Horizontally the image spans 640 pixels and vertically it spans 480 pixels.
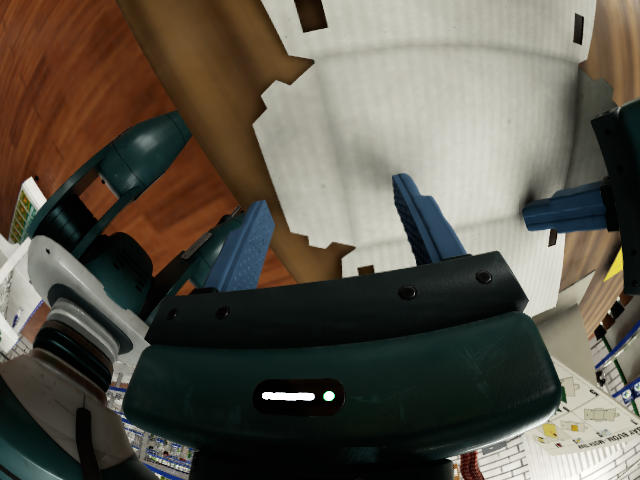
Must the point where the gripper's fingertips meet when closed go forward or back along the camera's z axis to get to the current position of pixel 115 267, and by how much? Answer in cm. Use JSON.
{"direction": "forward", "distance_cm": 14.1}

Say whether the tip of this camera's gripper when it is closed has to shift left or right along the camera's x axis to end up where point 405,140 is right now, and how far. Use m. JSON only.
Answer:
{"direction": "right", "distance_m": 0.044}

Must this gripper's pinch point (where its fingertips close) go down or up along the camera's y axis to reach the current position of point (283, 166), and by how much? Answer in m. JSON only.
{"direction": "up", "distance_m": 0.020}

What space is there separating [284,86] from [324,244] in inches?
4.31

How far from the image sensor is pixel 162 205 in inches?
44.20

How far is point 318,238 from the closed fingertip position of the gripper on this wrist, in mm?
37

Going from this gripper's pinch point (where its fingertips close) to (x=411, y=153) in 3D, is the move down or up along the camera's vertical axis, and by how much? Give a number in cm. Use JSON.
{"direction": "up", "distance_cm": 2.9}

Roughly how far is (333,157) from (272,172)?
38 millimetres

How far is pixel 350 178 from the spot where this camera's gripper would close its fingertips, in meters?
0.019

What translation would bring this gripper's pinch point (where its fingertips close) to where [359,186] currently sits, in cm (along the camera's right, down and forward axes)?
(1.9, -1.0, 0.5)

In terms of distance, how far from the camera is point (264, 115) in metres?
0.127

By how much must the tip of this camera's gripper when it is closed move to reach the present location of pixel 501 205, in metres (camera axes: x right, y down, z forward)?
(0.135, -0.003, 0.012)

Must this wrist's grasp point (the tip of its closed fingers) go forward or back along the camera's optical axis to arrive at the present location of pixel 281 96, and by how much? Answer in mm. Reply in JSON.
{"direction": "back", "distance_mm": 30}

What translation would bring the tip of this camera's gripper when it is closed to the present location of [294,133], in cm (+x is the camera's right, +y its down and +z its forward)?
(-2.0, -3.6, -1.7)

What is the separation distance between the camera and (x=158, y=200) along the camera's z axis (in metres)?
1.104

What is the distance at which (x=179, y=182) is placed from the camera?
41.41 inches

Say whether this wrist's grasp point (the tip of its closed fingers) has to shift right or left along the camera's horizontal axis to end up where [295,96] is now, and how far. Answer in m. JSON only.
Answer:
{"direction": "left", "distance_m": 0.019}

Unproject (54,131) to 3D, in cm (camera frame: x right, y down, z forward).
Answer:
(-150.3, -61.4, 77.4)

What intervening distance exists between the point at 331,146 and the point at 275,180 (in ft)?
0.131

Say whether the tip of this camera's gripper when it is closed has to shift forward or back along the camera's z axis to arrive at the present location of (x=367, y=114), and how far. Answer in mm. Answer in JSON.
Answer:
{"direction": "back", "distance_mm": 23}
